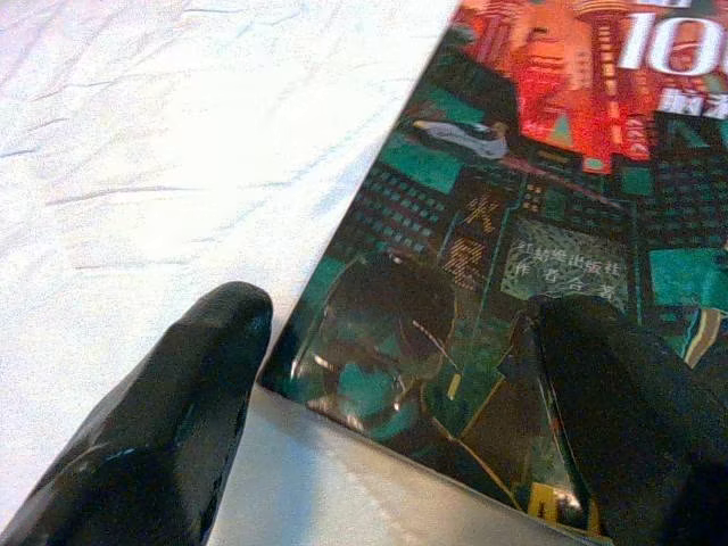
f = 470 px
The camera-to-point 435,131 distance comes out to 13.7 cm.
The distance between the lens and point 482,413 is 9.3 cm.
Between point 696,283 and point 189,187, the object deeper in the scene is point 189,187.
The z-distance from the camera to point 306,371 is 10.1 cm.
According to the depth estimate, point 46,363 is 12.3 cm from the camera.
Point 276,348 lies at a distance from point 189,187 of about 7.9 cm.
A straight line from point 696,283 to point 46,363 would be 16.3 cm long.
